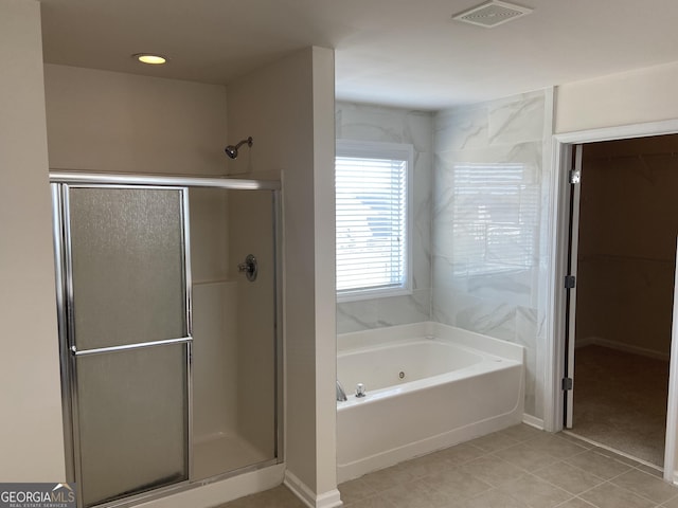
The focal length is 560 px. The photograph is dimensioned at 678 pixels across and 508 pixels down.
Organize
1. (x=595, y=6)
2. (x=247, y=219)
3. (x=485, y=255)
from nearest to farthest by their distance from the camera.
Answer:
(x=595, y=6)
(x=247, y=219)
(x=485, y=255)

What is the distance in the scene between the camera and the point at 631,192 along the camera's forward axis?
5582 millimetres

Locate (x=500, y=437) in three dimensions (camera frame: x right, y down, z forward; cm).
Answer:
(107, 121, 369)

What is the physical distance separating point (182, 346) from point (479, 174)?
99.3 inches

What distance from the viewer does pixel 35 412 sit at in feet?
7.07

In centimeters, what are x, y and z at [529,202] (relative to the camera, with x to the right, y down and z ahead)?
(129, -35, 380)

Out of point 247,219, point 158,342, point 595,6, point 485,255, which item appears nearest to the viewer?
point 595,6

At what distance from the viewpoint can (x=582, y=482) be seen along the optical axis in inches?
122

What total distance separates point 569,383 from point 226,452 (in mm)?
2293

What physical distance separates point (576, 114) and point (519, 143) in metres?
0.46

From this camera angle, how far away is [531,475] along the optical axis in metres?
3.17

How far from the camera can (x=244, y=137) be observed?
132 inches

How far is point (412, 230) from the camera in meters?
4.49

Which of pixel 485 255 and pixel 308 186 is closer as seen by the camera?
pixel 308 186

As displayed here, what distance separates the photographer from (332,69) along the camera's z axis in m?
2.71

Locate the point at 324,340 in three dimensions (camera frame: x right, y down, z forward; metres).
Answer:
(-0.07, 0.44, 2.83)

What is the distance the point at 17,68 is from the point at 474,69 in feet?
7.27

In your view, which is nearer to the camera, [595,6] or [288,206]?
[595,6]

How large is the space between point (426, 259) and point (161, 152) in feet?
7.44

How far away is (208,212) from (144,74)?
89 cm

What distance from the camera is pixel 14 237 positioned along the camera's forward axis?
2057 mm

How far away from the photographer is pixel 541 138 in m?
3.68

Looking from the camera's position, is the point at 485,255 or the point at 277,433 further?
the point at 485,255
